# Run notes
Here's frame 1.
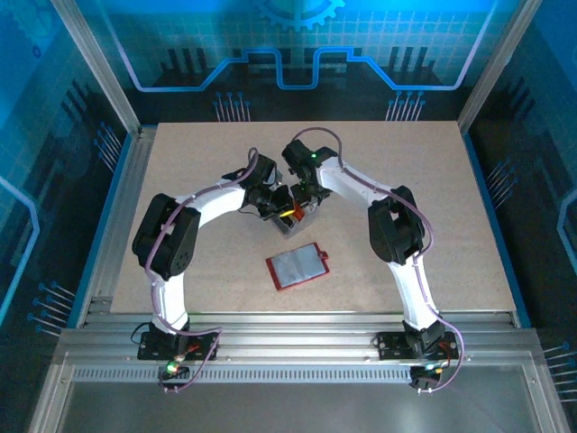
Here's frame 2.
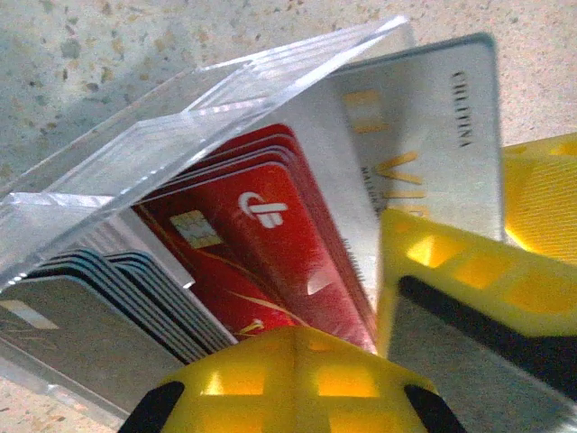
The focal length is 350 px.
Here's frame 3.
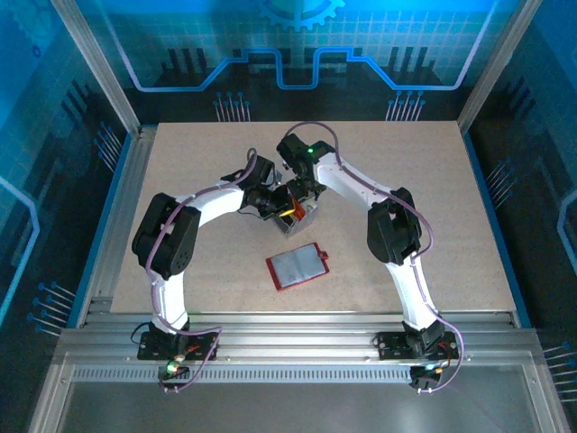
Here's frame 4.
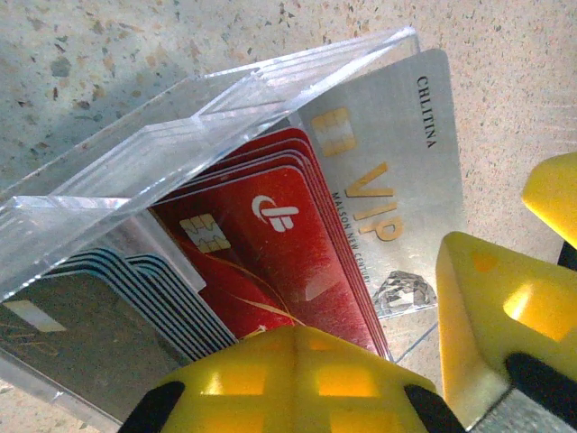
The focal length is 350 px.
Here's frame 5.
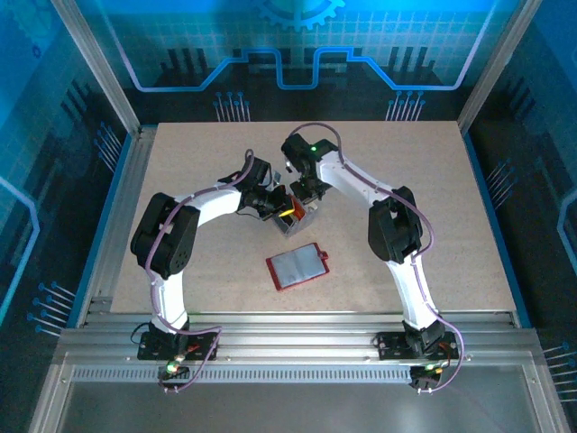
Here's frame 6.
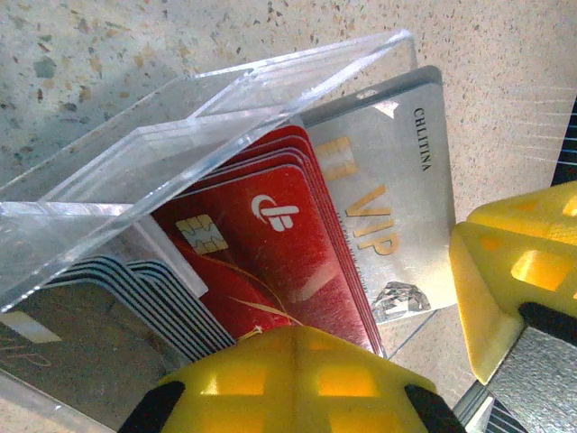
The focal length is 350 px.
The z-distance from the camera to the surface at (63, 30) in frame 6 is 0.086 metres.
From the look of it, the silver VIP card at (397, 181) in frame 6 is 0.093 metres from the camera.
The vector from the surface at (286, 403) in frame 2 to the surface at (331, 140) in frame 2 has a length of 0.057 metres.
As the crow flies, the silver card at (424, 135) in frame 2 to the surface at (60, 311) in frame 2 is 0.085 metres.
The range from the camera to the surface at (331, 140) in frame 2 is 0.084 metres.
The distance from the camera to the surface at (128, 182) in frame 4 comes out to 0.067 metres.
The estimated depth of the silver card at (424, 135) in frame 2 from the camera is 0.082 metres.
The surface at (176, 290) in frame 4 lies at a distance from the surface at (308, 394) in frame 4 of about 0.031 metres.
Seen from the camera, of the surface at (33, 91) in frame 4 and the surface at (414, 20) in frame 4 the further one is the surface at (414, 20) in frame 4.
